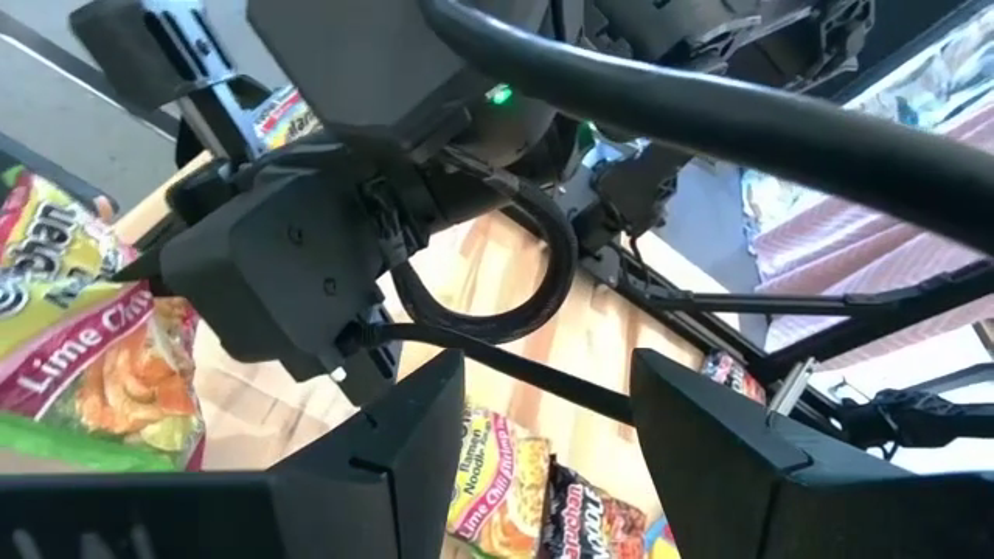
Query: distance from fingertips to the packet at x=595, y=525? No need to be exact. Write numbers in words.
Result: Forty-one centimetres
